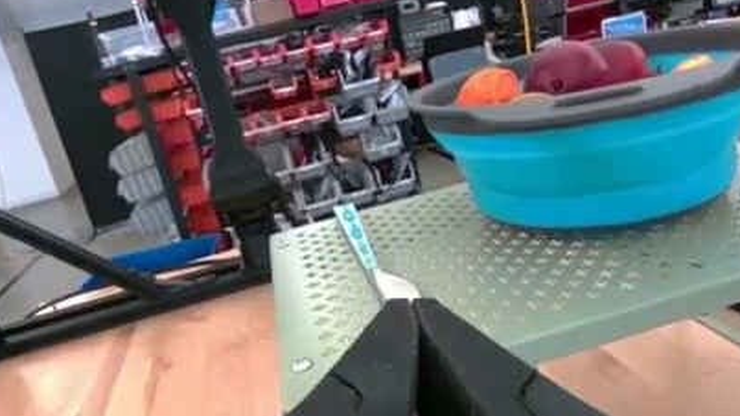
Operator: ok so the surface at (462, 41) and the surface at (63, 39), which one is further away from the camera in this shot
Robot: The surface at (63, 39)
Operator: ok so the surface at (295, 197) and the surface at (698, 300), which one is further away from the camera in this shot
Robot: The surface at (295, 197)
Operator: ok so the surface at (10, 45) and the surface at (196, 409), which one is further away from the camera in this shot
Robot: The surface at (10, 45)
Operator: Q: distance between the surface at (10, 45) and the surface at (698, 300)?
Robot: About 5.49 m
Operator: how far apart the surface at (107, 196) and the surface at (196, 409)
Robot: About 3.79 m
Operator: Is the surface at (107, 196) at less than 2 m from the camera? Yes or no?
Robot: No
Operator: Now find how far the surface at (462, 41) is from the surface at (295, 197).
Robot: About 0.92 m
